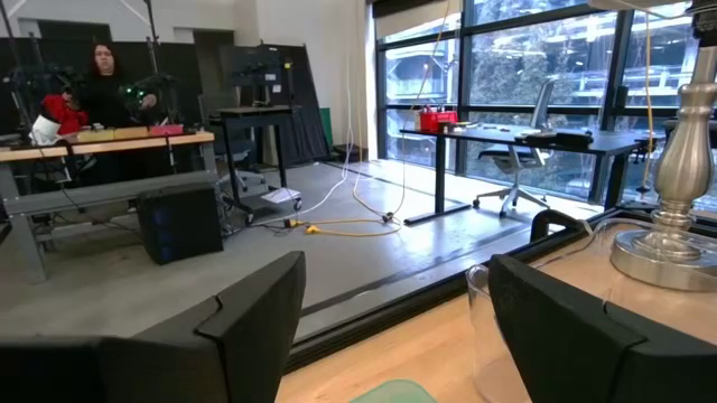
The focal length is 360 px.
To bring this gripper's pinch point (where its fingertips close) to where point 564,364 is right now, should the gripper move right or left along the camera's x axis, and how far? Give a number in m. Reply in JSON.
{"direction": "right", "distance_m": 0.030}

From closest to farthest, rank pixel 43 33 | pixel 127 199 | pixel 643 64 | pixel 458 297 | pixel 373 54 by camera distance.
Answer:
1. pixel 458 297
2. pixel 127 199
3. pixel 643 64
4. pixel 43 33
5. pixel 373 54

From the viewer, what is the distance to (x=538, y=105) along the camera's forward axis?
303.2cm

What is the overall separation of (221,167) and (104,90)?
1.07 m

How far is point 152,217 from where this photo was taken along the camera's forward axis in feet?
7.71

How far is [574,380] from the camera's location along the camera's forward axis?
0.07 meters

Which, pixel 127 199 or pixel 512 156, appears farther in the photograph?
pixel 512 156

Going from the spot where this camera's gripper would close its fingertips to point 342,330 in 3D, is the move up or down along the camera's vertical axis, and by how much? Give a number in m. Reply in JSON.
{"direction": "down", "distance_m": 0.114}

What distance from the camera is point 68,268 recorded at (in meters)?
2.47

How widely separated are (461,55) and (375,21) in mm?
1480

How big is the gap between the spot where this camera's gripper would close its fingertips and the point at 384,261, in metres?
2.35

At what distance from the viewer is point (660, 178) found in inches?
18.68

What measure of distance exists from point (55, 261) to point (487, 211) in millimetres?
3454

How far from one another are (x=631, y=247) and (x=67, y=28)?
4.88m

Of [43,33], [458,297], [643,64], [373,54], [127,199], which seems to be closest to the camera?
[458,297]

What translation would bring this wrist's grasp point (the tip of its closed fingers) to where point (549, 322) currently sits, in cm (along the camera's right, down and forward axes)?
(2.9, 0.6, -3.4)

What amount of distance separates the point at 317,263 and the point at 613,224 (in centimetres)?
201.7

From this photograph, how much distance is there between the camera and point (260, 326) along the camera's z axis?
7.3 centimetres

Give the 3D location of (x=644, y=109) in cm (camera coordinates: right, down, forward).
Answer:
(227.2, -77.3, 288.0)

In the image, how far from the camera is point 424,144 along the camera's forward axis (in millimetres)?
4729

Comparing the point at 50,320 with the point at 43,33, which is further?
the point at 43,33

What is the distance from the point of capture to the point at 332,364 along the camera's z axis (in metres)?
0.35

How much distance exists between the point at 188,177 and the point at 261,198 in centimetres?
93.6

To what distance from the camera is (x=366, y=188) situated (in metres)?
4.11

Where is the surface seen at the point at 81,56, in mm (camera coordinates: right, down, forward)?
(-2542, -1349, 3248)

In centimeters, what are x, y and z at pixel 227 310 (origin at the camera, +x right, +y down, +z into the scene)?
(-2.5, 2.0, 6.8)
